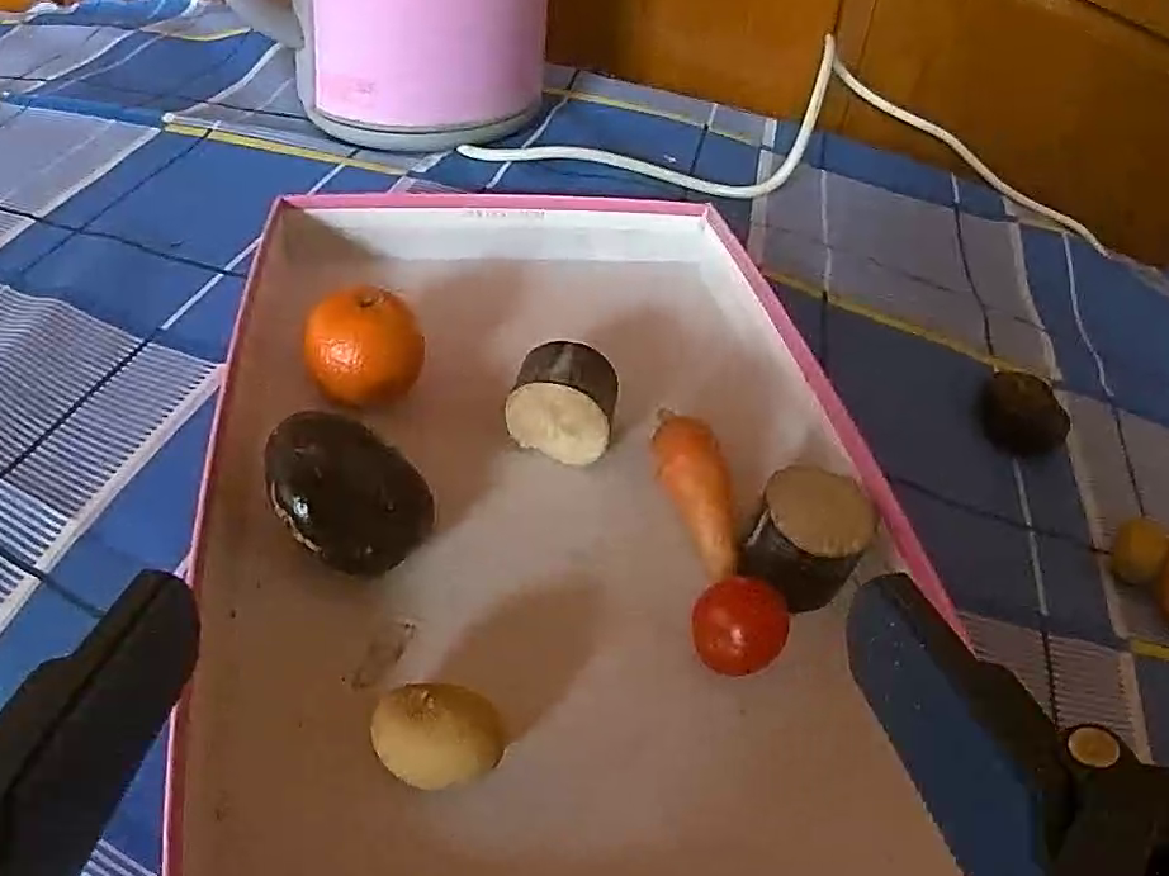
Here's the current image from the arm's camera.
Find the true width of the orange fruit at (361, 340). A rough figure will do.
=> 4cm
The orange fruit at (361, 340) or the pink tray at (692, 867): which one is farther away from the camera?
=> the orange fruit
